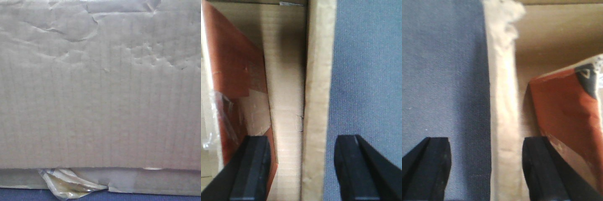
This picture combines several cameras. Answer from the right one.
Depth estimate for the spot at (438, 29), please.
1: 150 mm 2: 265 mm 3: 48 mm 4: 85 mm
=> 2
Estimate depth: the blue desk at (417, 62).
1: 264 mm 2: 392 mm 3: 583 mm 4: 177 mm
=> 1
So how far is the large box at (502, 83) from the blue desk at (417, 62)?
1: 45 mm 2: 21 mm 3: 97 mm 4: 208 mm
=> 4
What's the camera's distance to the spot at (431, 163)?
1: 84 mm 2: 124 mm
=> 1
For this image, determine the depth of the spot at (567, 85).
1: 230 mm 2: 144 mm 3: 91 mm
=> 2
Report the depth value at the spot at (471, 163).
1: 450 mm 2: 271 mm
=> 2
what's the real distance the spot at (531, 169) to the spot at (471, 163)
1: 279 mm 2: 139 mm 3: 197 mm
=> 3
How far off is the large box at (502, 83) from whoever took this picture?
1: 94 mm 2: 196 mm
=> 1
